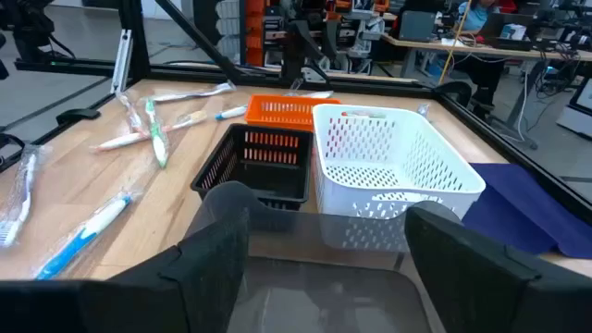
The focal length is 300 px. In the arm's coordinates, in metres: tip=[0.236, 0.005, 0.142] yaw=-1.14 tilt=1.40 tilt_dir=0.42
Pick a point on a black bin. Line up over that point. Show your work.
Black bin: pixel (260, 157)
Where the gripper would land: below the image
Offset right in the image ≈ -0.055 m
Offset up in the image ≈ 0.284 m
Image right, in the arm's axes = (cos(yaw), sin(yaw)) = (cos(-1.14), sin(-1.14)) = (0.418, -0.909)
Image up, in the arm's axes = (-sin(yaw), cos(yaw)) = (0.909, 0.418)
Move = offset right × image right + offset up × image up = -0.055 × (0.418, -0.909) + 0.284 × (0.909, 0.418) = (0.235, 0.169) m
New position = tip + move = (0.236, 0.005) + (0.235, 0.169) = (0.471, 0.174) m
Length of the move = √(0.235² + 0.169²) = 0.289 m
Lined up to begin with (within 0.02 m)? 0.289 ≥ 0.02, so no
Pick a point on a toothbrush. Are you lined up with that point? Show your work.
Toothbrush: pixel (107, 213)
Where the gripper would land: below the image
Offset right in the image ≈ -0.197 m
Offset up in the image ≈ 0.153 m
Image right, in the arm's axes = (cos(yaw), sin(yaw)) = (cos(-1.14), sin(-1.14)) = (0.418, -0.909)
Image up, in the arm's axes = (-sin(yaw), cos(yaw)) = (0.909, 0.418)
Move = offset right × image right + offset up × image up = -0.197 × (0.418, -0.909) + 0.153 × (0.909, 0.418) = (0.057, 0.243) m
New position = tip + move = (0.236, 0.005) + (0.057, 0.243) = (0.293, 0.248) m
Length of the move = √(0.057² + 0.243²) = 0.250 m
Lined up (within 0.02 m)? 0.250 ≥ 0.02, so no
